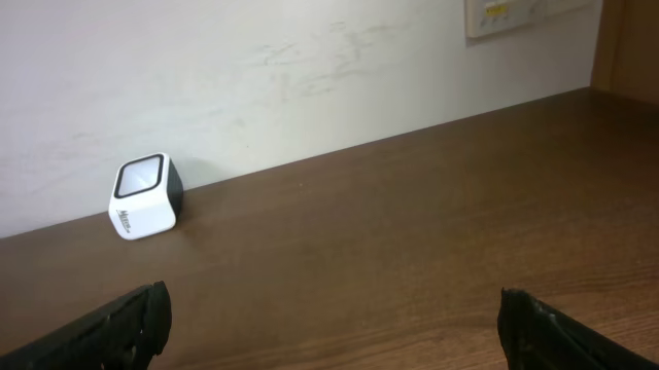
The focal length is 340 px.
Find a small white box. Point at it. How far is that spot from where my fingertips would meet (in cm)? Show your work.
Where the fingertips would meet: at (325, 306), depth ≈ 9.5 cm
Small white box: at (147, 191), depth ≈ 50.0 cm
Forward = object depth − fingertip depth = 50.0 − 9.5 = 40.5 cm
Right of the fingertips ≈ -26.9 cm
Down from the fingertips ≈ -2.3 cm
Distance = √(forward² + right² + down²) = √(40.5² + (-26.9)² + (-2.3)²) = 48.7 cm
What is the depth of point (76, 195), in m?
0.620
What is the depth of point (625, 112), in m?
0.518
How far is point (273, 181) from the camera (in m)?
0.589
